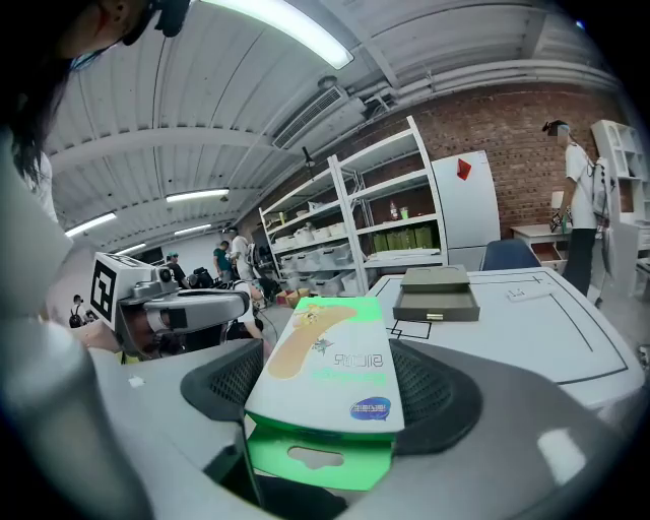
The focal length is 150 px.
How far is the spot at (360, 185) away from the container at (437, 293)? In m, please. Straight line: 2.14 m.
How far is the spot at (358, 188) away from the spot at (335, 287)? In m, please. Straight line: 1.53 m.
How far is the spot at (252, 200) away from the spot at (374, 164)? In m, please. Straight line: 3.84 m.
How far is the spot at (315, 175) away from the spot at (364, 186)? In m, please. Straight line: 1.06 m.
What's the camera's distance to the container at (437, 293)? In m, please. Roughly 0.47 m.
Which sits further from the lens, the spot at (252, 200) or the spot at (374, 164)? The spot at (252, 200).
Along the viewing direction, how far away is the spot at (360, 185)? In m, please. Looks like 2.14 m.
